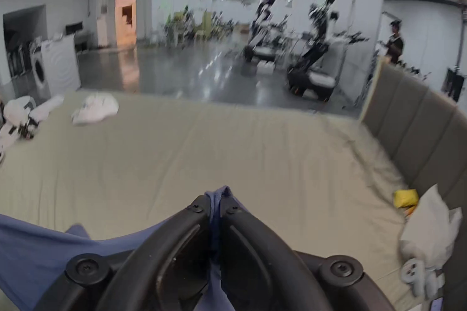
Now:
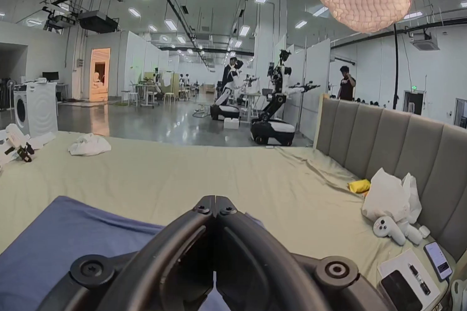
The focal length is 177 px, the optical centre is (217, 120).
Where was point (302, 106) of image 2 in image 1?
[345, 58]
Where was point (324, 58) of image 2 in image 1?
[376, 8]
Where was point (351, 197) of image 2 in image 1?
[392, 215]
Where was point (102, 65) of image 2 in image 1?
[129, 7]
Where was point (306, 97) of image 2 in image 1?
[350, 49]
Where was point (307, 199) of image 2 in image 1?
[346, 210]
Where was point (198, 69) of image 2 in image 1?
[232, 6]
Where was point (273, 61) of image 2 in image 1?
[316, 2]
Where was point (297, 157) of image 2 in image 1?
[342, 135]
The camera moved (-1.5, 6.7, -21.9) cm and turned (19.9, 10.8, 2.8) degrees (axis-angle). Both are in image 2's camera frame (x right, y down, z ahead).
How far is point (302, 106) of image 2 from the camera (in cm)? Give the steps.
Match in image 1: (345, 58)
Lens distortion: too large to triangulate
Estimated depth ≈ 327.6 cm
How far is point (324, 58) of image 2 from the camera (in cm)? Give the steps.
Match in image 1: (376, 8)
Lens distortion: too large to triangulate
Estimated depth ≈ 235.6 cm
